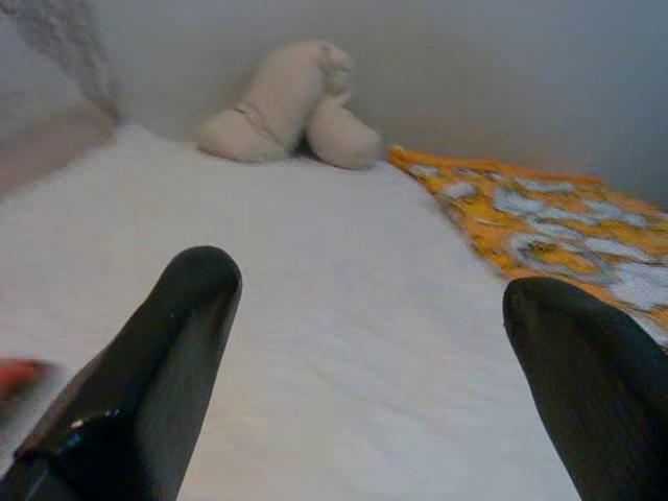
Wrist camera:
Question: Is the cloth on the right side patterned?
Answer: Yes, it has a pattern.

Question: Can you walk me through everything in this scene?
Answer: Two dark gripper fingers reach in over a surface covered with a plain white sheet. At the back, a beige, stuffed-looking soft object rests near a grey wall, and an orange, yellow and white patterned cloth lies to the right. A blurry reddish item is just visible at the left edge.

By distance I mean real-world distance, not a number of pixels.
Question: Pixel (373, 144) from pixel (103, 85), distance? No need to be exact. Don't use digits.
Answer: twenty-eight inches

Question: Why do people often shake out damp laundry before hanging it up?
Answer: Shaking it out helps remove wrinkles and lets it dry more evenly.

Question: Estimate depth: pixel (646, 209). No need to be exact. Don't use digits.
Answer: forty-six inches

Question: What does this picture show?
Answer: It shows a gripper's two dark fingers over a white-sheeted surface, with a beige soft object at the back and an orange patterned cloth on the right.

